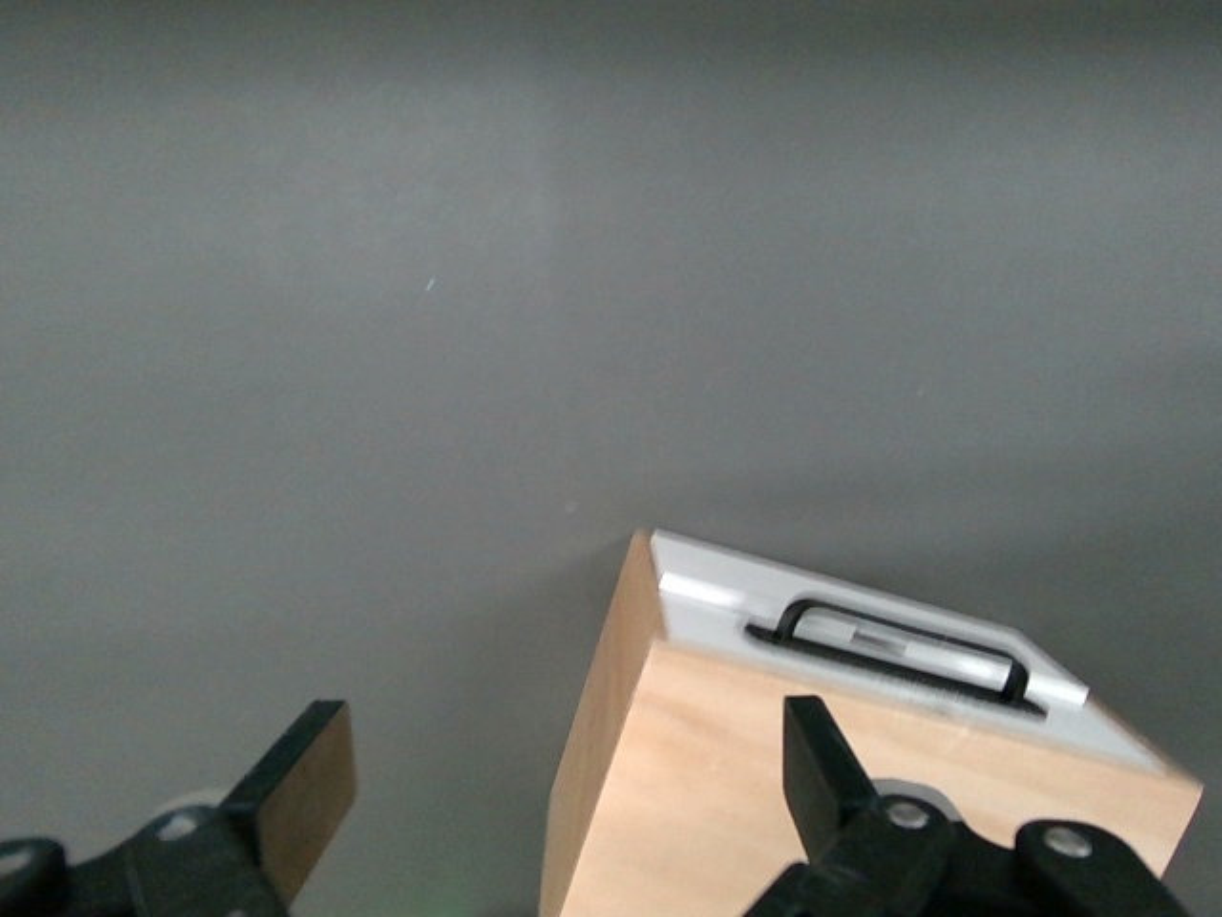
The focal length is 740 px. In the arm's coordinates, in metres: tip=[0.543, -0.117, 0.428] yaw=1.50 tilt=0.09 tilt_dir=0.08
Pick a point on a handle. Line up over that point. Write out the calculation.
Handle: at (888, 644)
Where the gripper would land: (596, 447)
Offset right in the picture: about 0.187 m
Offset up in the picture: about -0.110 m
Picture right, in the arm's axes = (cos(yaw), sin(yaw)) = (cos(1.50), sin(1.50)) = (0.071, 0.997)
Picture up, in the arm's axes = (-sin(yaw), cos(yaw)) = (-0.997, 0.071)
Move = offset right * picture right + offset up * picture up = 0.187 * (0.071, 0.997) + (-0.110) * (-0.997, 0.071) = (0.123, 0.179) m
New position = tip + move = (0.543, -0.117) + (0.123, 0.179) = (0.666, 0.062) m
Length of the move = sqrt(0.123^2 + 0.179^2) = 0.217 m
Lined up already (within 0.02 m)? 0.217 >= 0.02, so no
